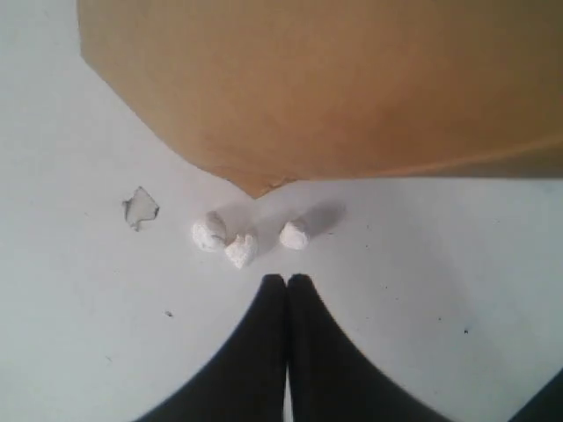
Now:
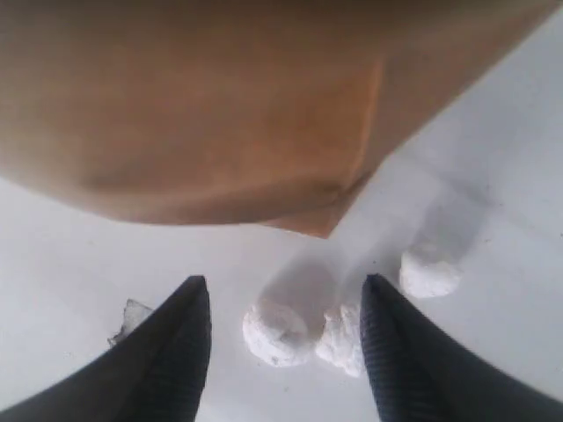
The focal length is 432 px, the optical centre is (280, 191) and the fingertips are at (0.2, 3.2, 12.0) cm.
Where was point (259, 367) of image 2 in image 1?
[192, 247]
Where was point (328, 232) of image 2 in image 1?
[256, 196]
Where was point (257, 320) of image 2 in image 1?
[204, 223]
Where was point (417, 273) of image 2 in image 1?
[289, 233]
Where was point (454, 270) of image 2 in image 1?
[306, 238]
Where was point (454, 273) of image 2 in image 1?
[305, 240]
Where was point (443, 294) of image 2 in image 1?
[297, 248]
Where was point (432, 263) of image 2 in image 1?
[299, 231]
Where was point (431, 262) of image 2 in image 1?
[298, 231]
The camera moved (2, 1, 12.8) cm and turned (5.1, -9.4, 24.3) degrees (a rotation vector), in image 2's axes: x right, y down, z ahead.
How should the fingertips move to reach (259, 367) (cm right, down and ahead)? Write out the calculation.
In image 1: (192, 247)
Lens distortion: small
Without the rotation = (192, 247) rotated by (-5.1, 9.4, -24.3) degrees = (300, 301)
Shift in y = 301 - 367 = -66 px
Pixels from centre = 301 - 191 = 110 px
Depth = (focal length * move down - pixels from centre * move ahead) / shift = (432 * 1 - 110 * 12.8) / (-66) = (432 - 1408) / (-66) = -976 / (-66) = 14.8 cm
Right of the camera = (x - centre x) * depth / focal length = (259 - 280) * 14.8 / 432 = -0.7 cm
Down from the camera = (y - centre y) * depth / focal length = (367 - 191) * 14.8 / 432 = 6.0 cm
Offset = (right, down, depth) - fingertips = (-0.7, 6.0, 14.8) - (0.2, 3.2, 12.0) = (-0.9, 2.8, 2.8) cm
Would closing now pinch that exact spot? no
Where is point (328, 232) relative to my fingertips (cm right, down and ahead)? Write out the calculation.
In image 1: (256, 196)
Lens distortion: small, but the shift is too small to rely on once the turn is undone
Depth by eye ≈ 14.7 cm
Right of the camera = (x - centre x) * depth / focal length = (328 - 280) * 14.7 / 432 = 1.6 cm
Down from the camera = (y - centre y) * depth / focal length = (232 - 191) * 14.7 / 432 = 1.4 cm
Offset = (right, down, depth) - fingertips = (1.6, 1.4, 14.7) - (0.2, 3.2, 12.0) = (1.4, -1.8, 2.7) cm
Would closing now pinch that exact spot? no
